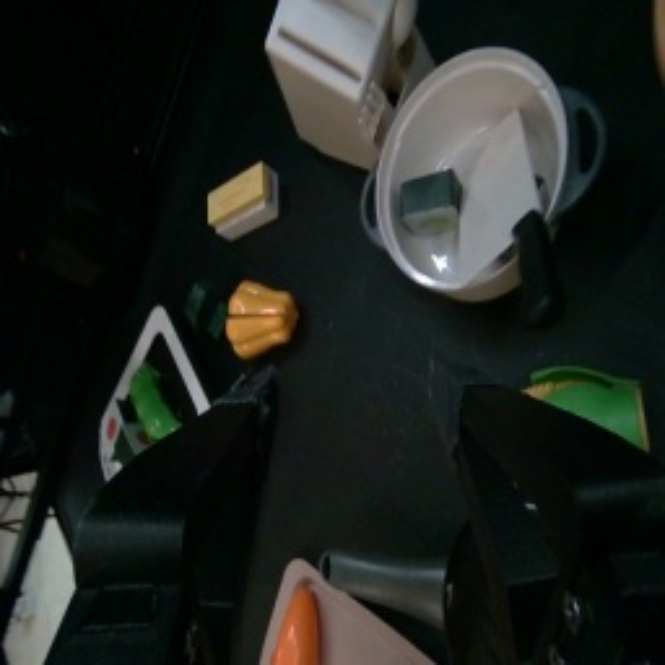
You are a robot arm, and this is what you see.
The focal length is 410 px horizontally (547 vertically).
Question: Please estimate the real-world length of the black handle at (x=541, y=287), taking its longest visible dimension.
Answer: around 4.8 centimeters

Question: the depth at the black handle at (x=541, y=287)?
Answer: around 17.0 centimeters

